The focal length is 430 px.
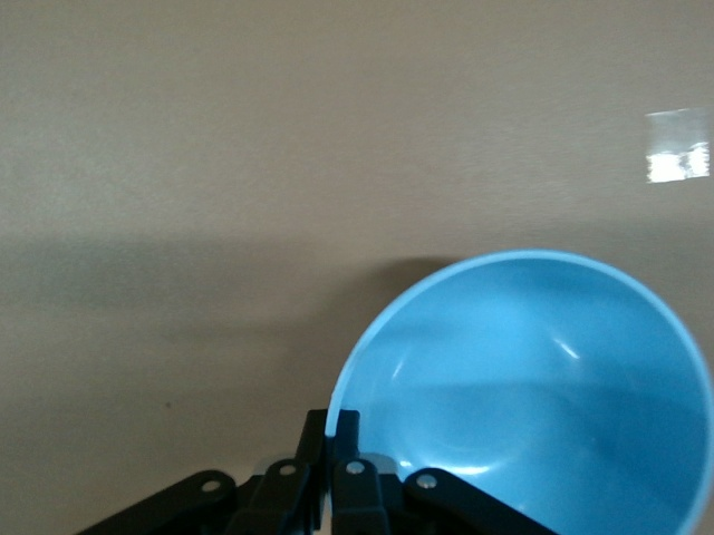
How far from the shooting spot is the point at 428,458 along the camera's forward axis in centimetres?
17.9

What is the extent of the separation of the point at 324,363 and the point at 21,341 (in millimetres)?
134

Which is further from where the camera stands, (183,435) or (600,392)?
(183,435)

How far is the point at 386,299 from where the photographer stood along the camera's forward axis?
0.188 metres

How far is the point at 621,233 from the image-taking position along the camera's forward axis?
184 millimetres

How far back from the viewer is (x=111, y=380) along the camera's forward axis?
192 millimetres

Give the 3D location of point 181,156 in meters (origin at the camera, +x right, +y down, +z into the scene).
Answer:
(-0.074, -0.048, 0.179)

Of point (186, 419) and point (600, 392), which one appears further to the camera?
point (186, 419)

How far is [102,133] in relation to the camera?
0.582 ft

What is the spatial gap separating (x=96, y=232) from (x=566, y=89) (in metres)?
0.205

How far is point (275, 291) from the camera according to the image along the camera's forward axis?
18.7 cm

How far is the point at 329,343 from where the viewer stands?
0.191 m

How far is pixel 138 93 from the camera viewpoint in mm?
175

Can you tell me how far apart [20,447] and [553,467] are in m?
0.234

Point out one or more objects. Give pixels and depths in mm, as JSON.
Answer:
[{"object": "blue bowl", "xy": [536, 379], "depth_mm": 176}]

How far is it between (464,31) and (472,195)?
0.065m

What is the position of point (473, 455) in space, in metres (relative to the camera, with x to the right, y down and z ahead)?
(0.047, 0.077, 0.181)

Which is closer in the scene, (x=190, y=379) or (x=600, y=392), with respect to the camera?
(x=600, y=392)
